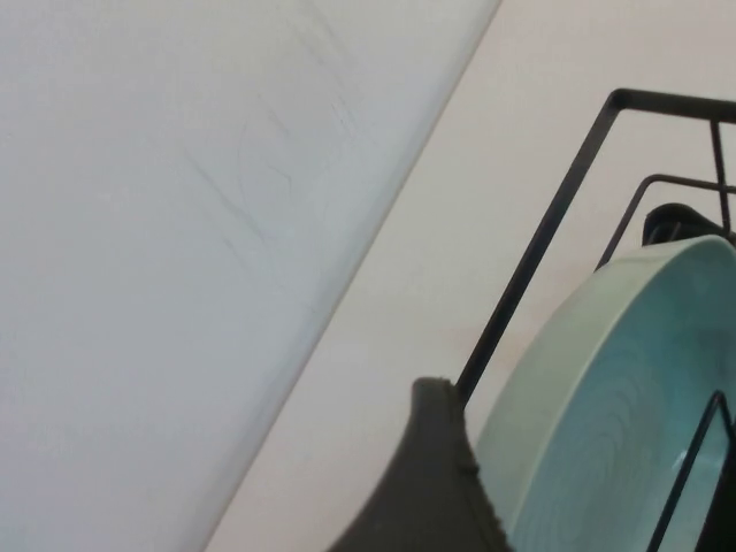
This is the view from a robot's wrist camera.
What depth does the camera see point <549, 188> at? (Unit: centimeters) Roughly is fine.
47 centimetres

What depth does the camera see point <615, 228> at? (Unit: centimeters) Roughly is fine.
43 centimetres

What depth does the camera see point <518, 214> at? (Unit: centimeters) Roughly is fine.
48 centimetres

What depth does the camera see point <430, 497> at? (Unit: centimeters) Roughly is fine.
8 centimetres

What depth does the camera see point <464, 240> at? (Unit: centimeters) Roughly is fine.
50 centimetres

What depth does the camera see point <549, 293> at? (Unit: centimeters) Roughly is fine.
44 centimetres

